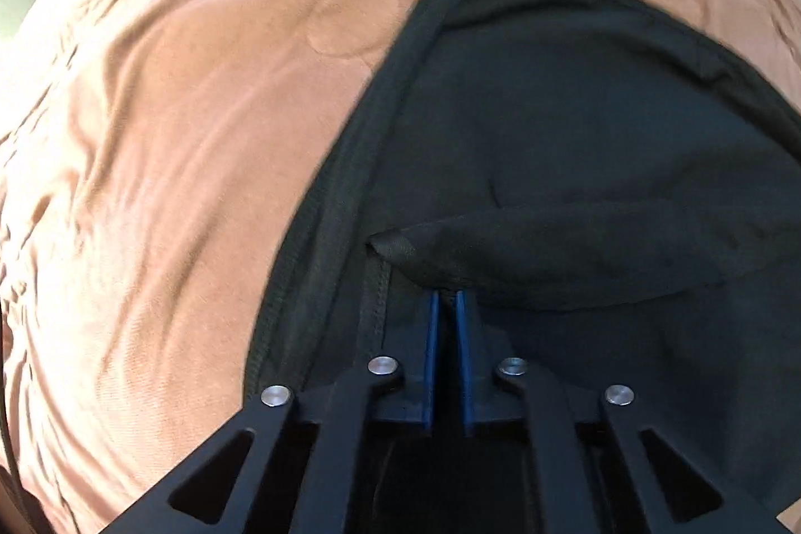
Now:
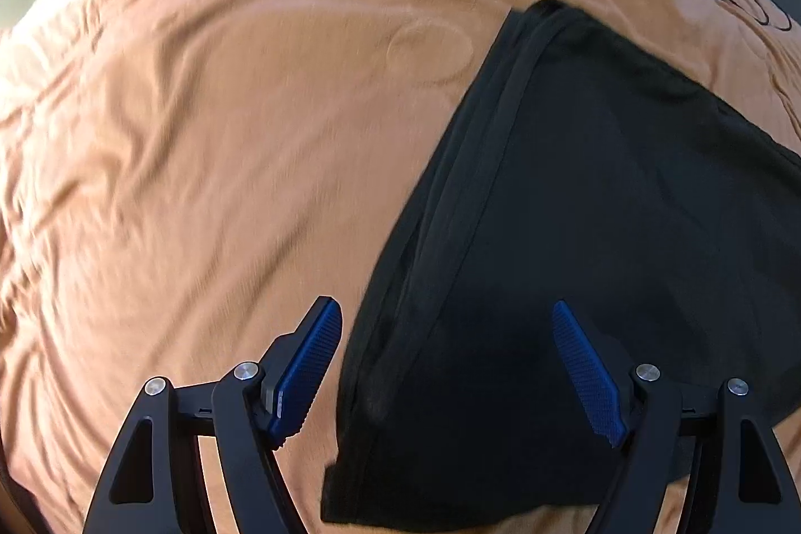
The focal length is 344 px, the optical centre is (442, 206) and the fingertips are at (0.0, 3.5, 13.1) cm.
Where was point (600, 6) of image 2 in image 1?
out of view
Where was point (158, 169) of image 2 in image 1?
[105, 177]
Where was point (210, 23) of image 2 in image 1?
[152, 26]
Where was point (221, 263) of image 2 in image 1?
[149, 266]
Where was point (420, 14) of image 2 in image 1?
out of view
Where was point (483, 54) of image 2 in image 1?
[407, 11]
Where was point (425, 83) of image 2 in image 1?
[345, 51]
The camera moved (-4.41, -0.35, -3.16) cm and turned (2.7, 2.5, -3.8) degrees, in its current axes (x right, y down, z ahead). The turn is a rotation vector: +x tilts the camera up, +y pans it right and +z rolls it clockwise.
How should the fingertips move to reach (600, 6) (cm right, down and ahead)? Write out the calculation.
Same point in image 1: out of view, so can't triangulate
Estimated depth: about 21.4 cm
Right of the camera: about 12.3 cm
Down from the camera: about -15.6 cm
From the fingertips = (right, down, depth) - fingertips = (12.3, -15.6, 21.4) - (0.0, 3.5, 13.1) = (12.3, -19.1, 8.3) cm
If I closed now, would that point be between the fingertips? no
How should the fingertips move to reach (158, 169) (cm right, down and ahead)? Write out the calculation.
Same point in image 1: (105, 177)
Lens distortion: too large to triangulate
Estimated depth: about 16.8 cm
Right of the camera: about -18.7 cm
Down from the camera: about -2.4 cm
From the fingertips = (right, down, depth) - fingertips = (-18.7, -2.4, 16.8) - (0.0, 3.5, 13.1) = (-18.7, -5.9, 3.7) cm
If I closed now, would that point be between the fingertips? no
